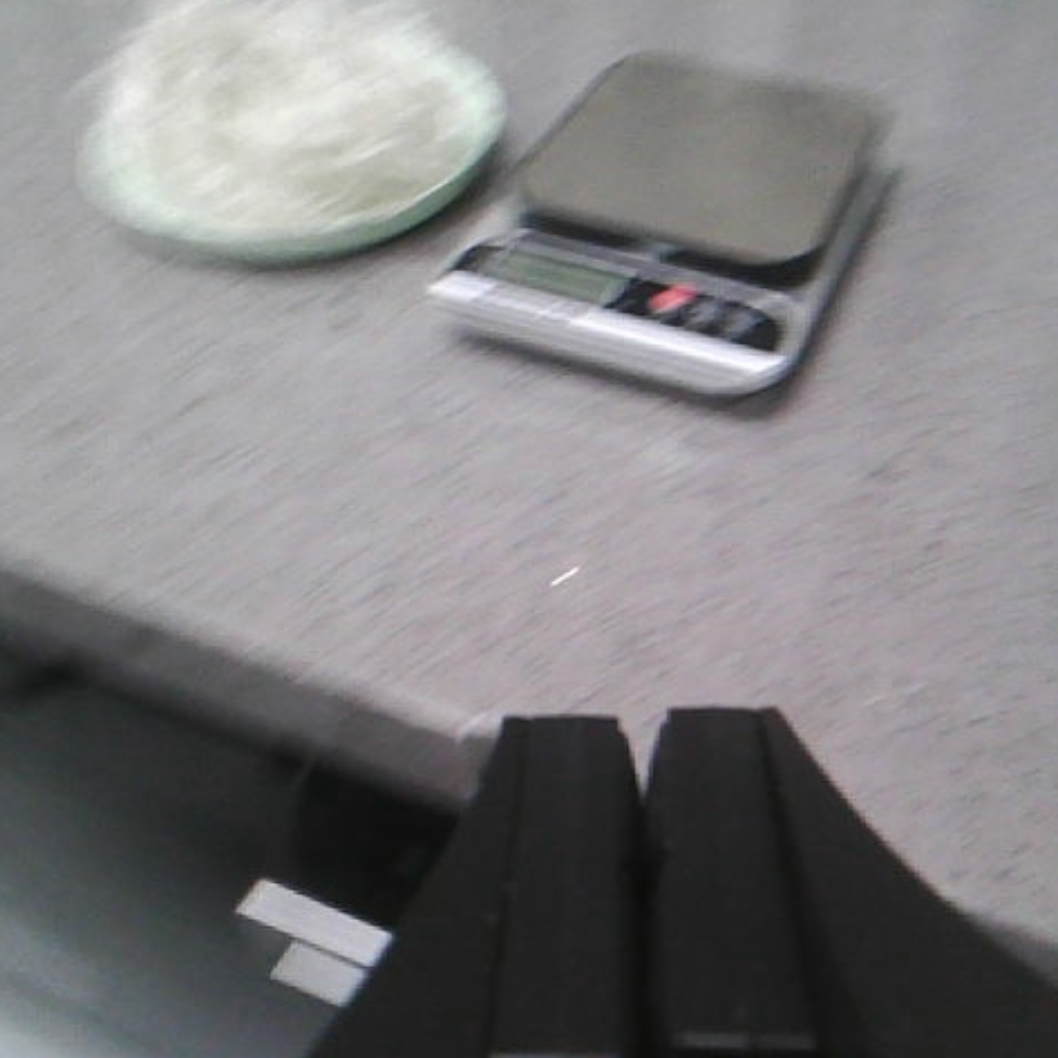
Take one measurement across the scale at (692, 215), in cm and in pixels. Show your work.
True size: about 14.3 cm
Edges: (520, 177), (850, 261)
Apparent size = sqrt((850 - 520)^2 + (261 - 177)^2) = 341 px
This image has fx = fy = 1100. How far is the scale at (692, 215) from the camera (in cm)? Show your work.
Depth = focal length * true size / apparent size = 1100 * 14.3 / 341 = 46.1 cm
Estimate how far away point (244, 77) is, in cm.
47.4
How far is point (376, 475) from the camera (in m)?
0.40
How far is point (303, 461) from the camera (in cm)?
40.0
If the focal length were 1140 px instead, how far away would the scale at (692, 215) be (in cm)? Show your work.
Depth = focal length * true size / apparent size = 1140 * 14.3 / 341 = 47.8 cm
